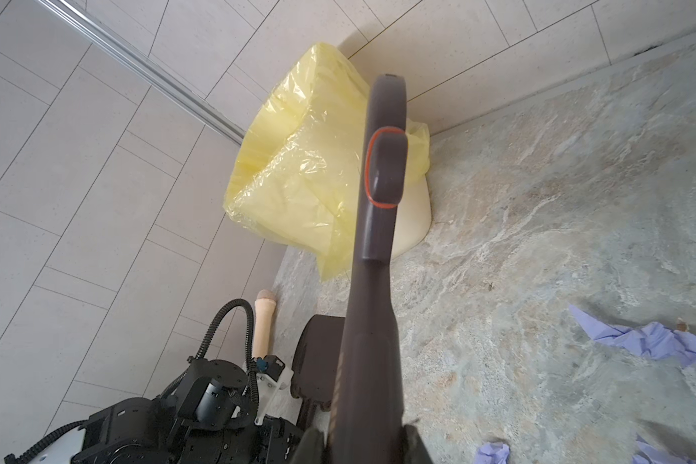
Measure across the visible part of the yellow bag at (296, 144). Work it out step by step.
Real span ≈ 26.6 cm
Endpoints: (287, 243), (306, 52)
Span in pixels = √((306 − 287)² + (243 − 52)²) = 192 px
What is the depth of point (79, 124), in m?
0.71
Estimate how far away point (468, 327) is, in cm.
42.5
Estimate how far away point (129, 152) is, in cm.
76.7
